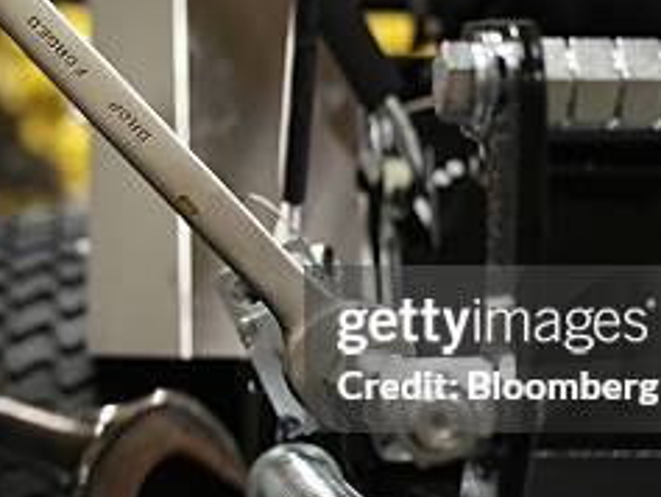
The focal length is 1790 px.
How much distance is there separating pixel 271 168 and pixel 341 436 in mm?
467

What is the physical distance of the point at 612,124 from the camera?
0.71m

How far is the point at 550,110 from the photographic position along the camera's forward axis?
0.69 m

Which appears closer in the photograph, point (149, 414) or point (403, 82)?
point (149, 414)

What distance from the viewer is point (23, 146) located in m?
14.1

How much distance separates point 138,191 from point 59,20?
558 mm

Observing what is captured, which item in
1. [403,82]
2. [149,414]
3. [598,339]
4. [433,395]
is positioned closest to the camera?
[149,414]

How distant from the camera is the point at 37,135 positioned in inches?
640

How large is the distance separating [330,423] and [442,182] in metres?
0.51

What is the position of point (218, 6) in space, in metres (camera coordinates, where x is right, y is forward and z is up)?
(-0.08, 1.36, 0.18)

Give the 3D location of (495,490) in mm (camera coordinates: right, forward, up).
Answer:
(60, 672, -88)

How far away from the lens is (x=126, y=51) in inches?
52.9

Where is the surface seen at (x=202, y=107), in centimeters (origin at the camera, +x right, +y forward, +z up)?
(-9, 132, 10)

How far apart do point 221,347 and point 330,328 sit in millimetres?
605

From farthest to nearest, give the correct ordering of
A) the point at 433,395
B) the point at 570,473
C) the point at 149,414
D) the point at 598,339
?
1. the point at 570,473
2. the point at 598,339
3. the point at 433,395
4. the point at 149,414

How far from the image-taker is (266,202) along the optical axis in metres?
1.03

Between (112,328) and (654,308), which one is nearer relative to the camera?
(654,308)

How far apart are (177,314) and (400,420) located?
705 millimetres

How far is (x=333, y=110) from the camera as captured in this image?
4.45 feet

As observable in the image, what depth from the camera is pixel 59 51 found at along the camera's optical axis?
0.75 meters

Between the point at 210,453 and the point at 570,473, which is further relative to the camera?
the point at 570,473

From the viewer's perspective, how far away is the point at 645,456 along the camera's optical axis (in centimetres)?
110

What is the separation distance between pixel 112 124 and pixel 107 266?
2.11ft
